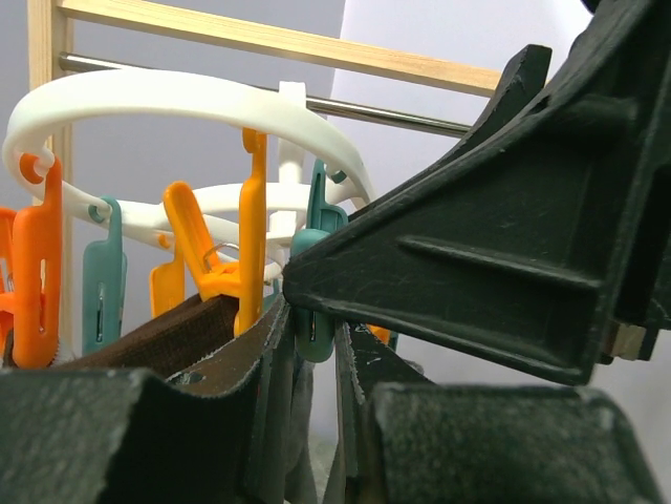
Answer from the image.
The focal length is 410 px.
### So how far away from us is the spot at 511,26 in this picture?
about 0.565m

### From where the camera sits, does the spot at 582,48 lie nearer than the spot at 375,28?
yes

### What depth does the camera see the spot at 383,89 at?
about 0.664m

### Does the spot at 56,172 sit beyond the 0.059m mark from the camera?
yes

